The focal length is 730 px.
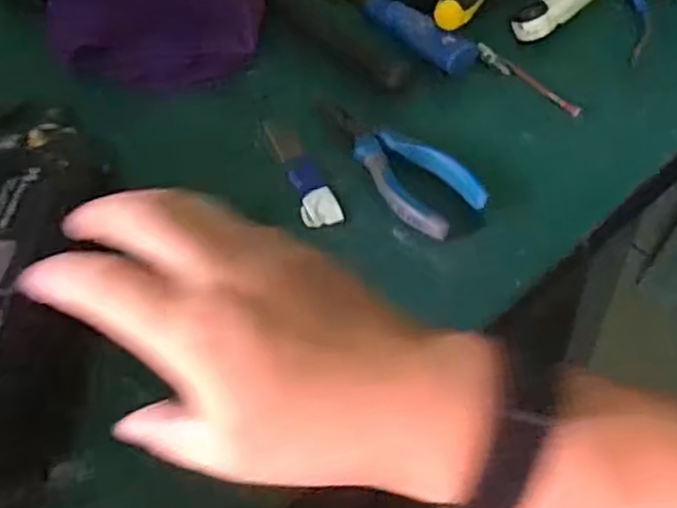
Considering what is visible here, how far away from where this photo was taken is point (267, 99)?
1.659ft

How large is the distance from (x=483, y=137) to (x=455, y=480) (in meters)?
0.29

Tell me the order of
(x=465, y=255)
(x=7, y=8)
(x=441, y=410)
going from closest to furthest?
(x=441, y=410) → (x=465, y=255) → (x=7, y=8)

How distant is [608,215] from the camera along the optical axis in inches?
17.72

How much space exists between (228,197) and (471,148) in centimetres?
16.2

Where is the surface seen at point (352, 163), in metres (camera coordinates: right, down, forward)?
(0.010, -0.061, 0.476)

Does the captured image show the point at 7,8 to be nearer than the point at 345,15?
No

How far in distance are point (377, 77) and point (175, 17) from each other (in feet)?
0.51

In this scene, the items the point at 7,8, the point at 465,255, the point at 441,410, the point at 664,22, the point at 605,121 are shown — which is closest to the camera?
the point at 441,410

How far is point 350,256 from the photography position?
1.447 feet

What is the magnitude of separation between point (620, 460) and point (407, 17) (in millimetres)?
382

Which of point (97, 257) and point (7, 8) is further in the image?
point (7, 8)

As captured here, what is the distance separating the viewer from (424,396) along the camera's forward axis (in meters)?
0.24

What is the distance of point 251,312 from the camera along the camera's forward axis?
0.24 meters

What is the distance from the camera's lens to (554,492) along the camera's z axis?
24.3 centimetres

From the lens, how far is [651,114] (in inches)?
19.37

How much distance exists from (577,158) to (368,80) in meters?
0.16

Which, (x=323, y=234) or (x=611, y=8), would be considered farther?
(x=611, y=8)

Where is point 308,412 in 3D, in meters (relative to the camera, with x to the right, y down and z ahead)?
(-0.009, 0.051, 0.246)

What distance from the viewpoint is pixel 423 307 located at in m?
0.42

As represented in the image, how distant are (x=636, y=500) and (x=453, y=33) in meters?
0.37

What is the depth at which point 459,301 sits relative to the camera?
1.378ft

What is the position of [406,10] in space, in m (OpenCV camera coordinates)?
(0.052, -0.186, 0.534)
